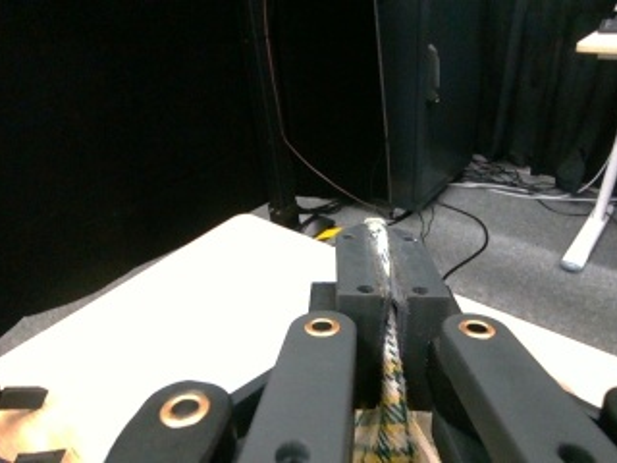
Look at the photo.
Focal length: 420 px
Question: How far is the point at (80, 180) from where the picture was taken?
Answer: 1293 mm.

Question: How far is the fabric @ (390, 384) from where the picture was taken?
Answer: 78 mm.

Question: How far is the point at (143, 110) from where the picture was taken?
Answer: 1333 mm.

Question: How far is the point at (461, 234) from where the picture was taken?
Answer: 1631 mm.

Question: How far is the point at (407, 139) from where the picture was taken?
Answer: 1490 mm.

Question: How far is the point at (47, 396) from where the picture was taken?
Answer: 475 mm.

